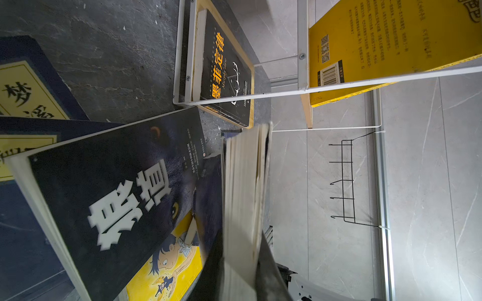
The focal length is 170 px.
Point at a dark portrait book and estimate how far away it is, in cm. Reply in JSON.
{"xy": [108, 185], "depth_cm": 15.3}
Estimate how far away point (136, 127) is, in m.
0.183
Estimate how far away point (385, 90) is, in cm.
74.9
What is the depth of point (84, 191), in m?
0.134
